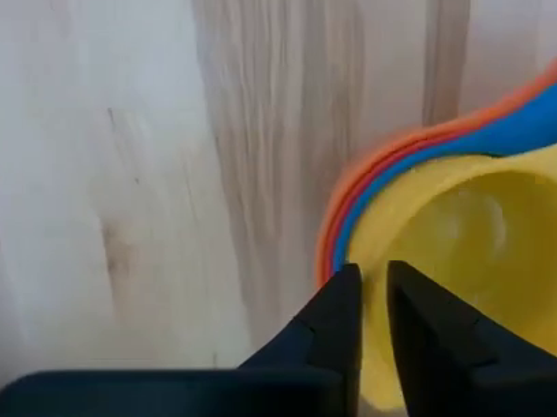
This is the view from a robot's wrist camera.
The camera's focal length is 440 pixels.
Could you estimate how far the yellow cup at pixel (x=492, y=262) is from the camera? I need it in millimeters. Roughly 132 millimeters from the viewpoint.
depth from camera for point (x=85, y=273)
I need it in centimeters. It's about 19.5 centimeters away.
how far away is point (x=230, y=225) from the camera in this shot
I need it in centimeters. I'd say 18.7 centimeters.
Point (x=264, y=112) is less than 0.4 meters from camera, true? Yes
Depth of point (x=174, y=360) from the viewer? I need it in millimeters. It's 205 millimeters away.
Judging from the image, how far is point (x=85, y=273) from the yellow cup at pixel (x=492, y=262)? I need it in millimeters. They're about 160 millimeters apart.
